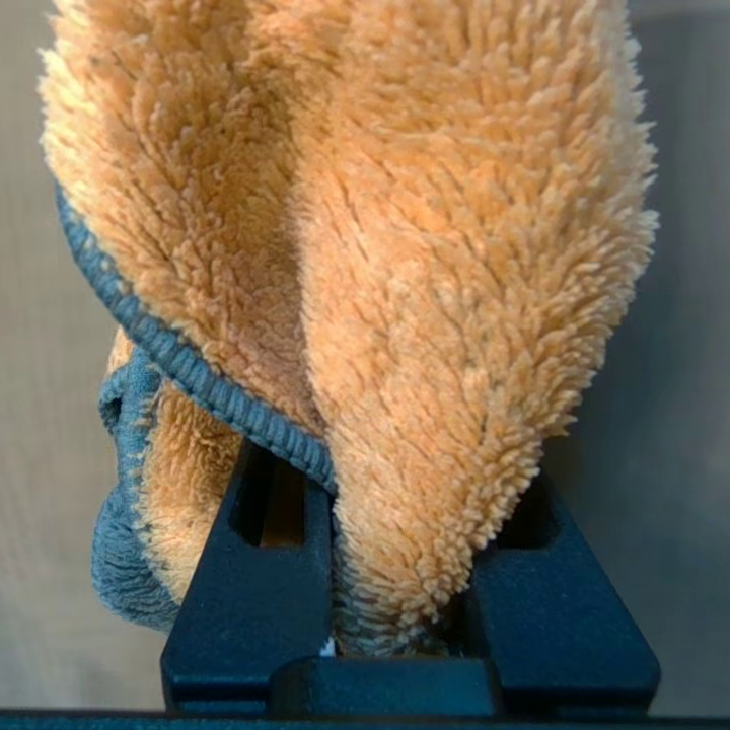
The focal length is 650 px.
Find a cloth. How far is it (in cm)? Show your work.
Position in the image: (378, 285)
Edge pixels: (123, 327), (615, 327)
Apparent span = 615 - 123 = 492 px
Real span ~ 5.4 cm
Depth = focal length * real span / apparent span = 650 * 5.4 / 492 = 7.1 cm
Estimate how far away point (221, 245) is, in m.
0.074
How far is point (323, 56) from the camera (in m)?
0.064
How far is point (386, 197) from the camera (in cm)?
6.6
